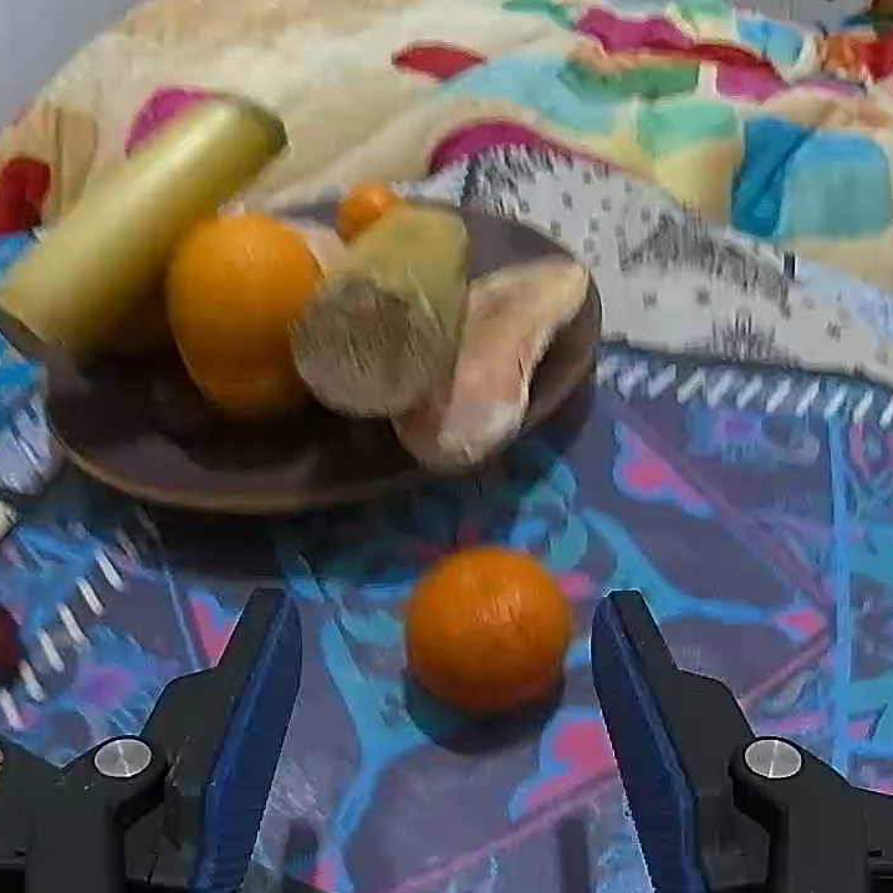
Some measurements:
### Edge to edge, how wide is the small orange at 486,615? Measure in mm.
35 mm, roughly.

